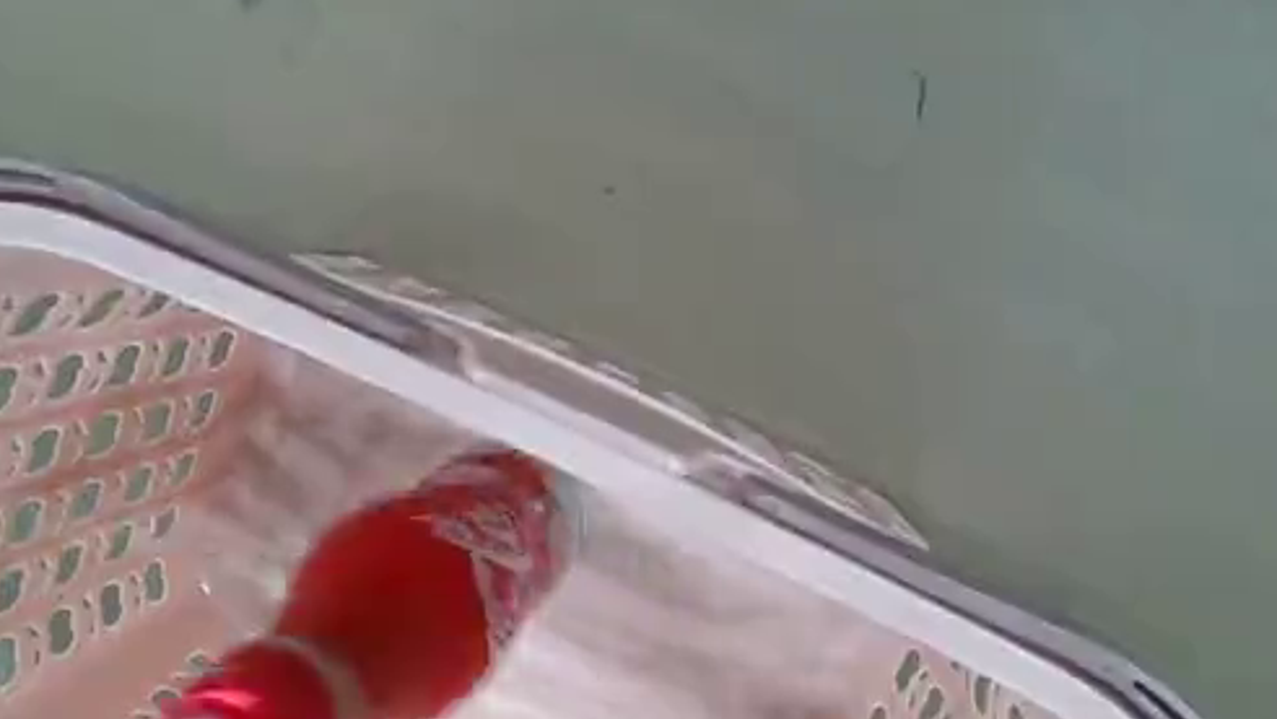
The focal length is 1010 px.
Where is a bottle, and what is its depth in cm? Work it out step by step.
Location: (413, 590)
Edge pixels: (296, 571), (448, 705)
Apparent size = sqrt((448 - 296)^2 + (705 - 571)^2) = 203 px
Real size: about 4.5 cm
Distance from the camera = focal length * real size / apparent size = 1010 * 4.5 / 203 = 22.4 cm
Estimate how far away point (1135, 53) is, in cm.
27.4
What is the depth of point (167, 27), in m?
0.323
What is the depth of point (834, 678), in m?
0.340
